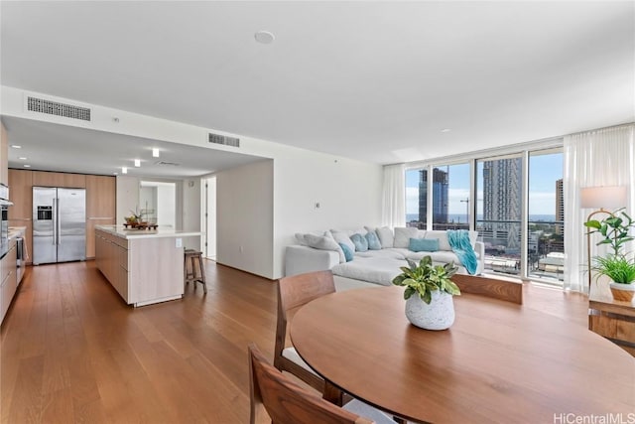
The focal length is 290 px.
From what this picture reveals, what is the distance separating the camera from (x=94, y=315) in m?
3.34

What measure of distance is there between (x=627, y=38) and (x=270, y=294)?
4.35 metres

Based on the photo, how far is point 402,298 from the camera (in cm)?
156

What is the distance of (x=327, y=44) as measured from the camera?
2.13 metres

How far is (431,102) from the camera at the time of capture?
10.7 feet

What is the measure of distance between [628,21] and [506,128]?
249cm

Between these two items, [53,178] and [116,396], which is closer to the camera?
[116,396]

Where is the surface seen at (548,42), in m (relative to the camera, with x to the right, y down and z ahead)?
(1.66, -1.22, 2.10)

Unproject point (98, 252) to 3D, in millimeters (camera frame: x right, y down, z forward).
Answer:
(-4241, 789, 5660)

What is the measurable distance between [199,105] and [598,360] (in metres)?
3.66

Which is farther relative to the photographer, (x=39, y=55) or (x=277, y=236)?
(x=277, y=236)

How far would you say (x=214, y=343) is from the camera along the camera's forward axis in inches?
105

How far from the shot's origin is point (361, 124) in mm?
4078

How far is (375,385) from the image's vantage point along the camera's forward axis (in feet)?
2.51

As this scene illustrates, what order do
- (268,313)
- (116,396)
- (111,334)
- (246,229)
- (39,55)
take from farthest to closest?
(246,229)
(268,313)
(111,334)
(39,55)
(116,396)

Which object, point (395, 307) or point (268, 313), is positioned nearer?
point (395, 307)

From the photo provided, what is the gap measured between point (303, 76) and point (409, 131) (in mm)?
2342

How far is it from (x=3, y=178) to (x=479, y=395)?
4.69 m

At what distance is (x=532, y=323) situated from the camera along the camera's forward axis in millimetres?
1191

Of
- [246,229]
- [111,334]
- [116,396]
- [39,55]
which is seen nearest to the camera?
[116,396]

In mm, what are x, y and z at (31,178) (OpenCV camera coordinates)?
(-6203, -731, 6328)

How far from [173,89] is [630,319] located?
4209 mm

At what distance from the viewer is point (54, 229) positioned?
6.44 metres
